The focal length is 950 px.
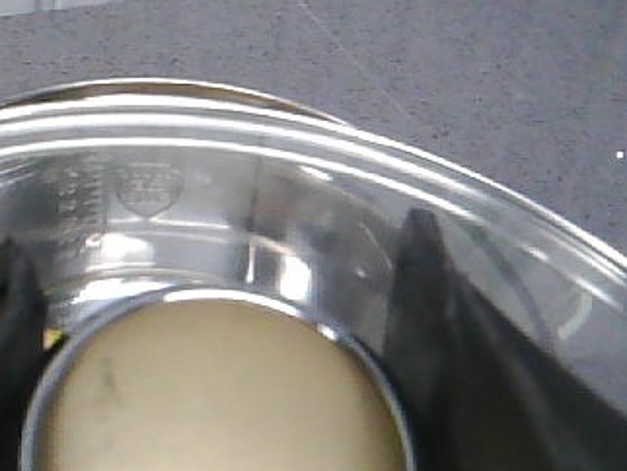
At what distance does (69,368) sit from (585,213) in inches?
19.57

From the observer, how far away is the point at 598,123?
0.640 metres

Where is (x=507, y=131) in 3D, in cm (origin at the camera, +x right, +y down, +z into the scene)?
(12.3, -6.7, 61.7)

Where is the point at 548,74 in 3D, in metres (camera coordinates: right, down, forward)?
(0.164, -0.113, 0.678)

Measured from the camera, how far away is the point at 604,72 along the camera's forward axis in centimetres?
69.2

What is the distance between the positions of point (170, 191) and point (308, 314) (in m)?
0.096

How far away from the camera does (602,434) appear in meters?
0.089

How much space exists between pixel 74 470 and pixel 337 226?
0.121 meters

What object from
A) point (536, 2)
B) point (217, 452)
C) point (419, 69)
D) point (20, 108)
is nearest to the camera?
point (217, 452)

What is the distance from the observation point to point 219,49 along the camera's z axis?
25.20 inches

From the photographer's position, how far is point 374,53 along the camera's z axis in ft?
2.191

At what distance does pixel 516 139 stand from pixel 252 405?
0.531 m

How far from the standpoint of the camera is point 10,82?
576 mm

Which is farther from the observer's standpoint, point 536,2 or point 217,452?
point 536,2

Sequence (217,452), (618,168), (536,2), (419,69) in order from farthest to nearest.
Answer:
1. (536,2)
2. (419,69)
3. (618,168)
4. (217,452)

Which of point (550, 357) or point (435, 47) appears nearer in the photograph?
point (550, 357)

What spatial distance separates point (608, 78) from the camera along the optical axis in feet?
2.248

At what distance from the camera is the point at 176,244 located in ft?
0.696

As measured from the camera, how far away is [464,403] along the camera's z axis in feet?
0.347

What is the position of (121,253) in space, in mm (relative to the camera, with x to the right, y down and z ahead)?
(-42, 4, 207)

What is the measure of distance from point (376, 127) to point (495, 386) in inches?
19.98

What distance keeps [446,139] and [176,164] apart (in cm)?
41.5
